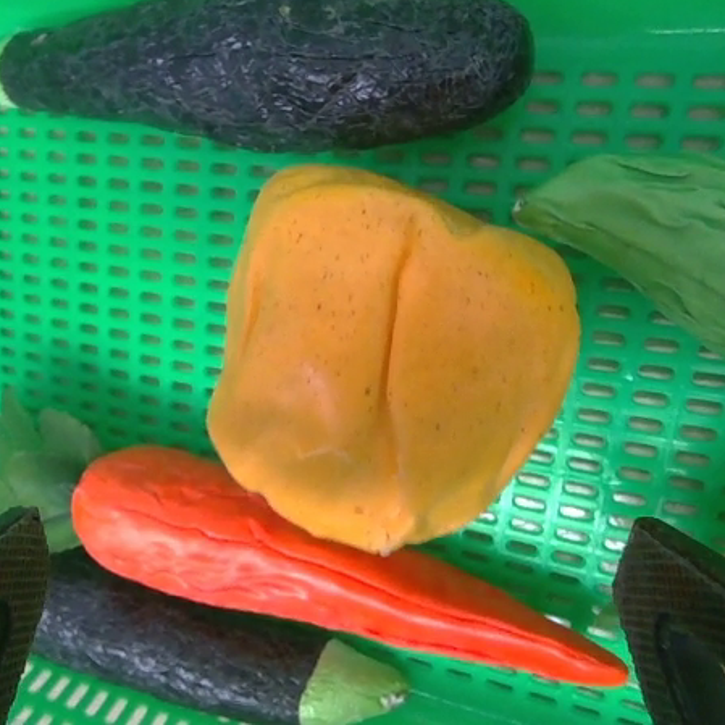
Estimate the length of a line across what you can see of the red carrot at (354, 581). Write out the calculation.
Real size ~ 14.6 cm
Edge pixels: (77, 489), (627, 673)
Size in the image = sqrt((627 - 77)**2 + (673 - 489)**2) = 580 px
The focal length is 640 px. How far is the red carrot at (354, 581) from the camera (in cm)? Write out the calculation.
Distance from the camera = focal length * real size / size in the image = 640 * 14.6 / 580 = 16.1 cm
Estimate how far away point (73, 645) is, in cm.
18.6
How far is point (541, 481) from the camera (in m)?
0.166
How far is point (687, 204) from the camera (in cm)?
11.5
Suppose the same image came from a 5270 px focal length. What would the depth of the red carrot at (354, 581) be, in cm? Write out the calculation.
Distance from the camera = focal length * real size / size in the image = 5270 * 14.6 / 580 = 132.7 cm
